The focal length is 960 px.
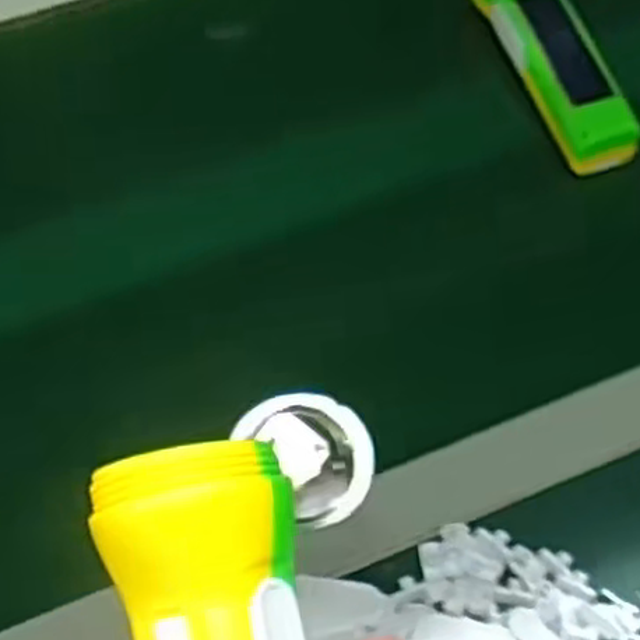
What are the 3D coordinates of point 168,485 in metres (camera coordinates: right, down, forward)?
(-0.038, 0.043, 0.247)

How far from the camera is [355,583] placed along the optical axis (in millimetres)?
438

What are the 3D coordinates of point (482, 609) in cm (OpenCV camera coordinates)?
(7.4, 13.3, 42.1)

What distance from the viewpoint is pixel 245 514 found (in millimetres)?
243

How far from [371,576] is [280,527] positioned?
0.708ft

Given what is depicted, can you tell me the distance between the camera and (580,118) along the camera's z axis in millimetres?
575

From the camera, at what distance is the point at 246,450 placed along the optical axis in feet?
0.823

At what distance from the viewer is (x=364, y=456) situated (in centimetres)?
31.9

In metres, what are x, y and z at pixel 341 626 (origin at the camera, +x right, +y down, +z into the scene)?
(0.009, 0.142, 0.430)

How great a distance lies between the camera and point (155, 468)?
0.250 meters

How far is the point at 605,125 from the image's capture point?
0.567 m

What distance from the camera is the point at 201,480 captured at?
24.7 cm

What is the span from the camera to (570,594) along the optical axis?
16.82 inches
